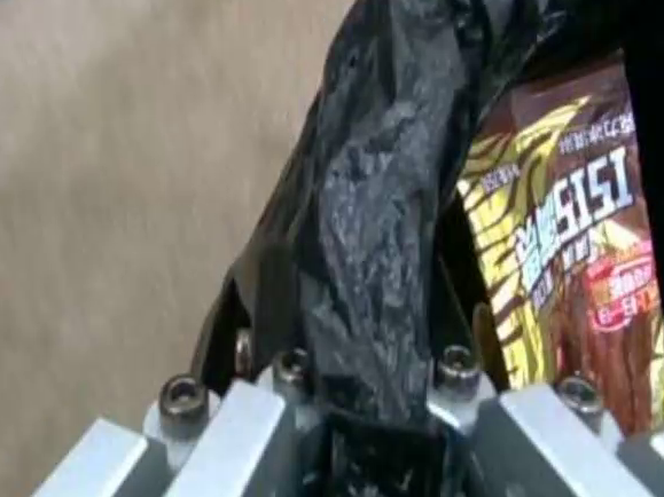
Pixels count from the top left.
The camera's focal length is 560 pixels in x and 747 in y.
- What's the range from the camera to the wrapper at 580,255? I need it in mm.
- Roughly 190mm from the viewpoint.
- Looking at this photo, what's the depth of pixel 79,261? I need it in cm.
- 38.4cm or so.
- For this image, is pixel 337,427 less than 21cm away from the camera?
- yep
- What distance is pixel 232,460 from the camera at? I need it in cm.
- The camera is 7.5cm from pixel 232,460.
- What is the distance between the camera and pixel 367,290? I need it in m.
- Roughly 0.096m from the viewpoint.
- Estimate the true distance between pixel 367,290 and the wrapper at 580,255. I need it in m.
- It's about 0.121m.
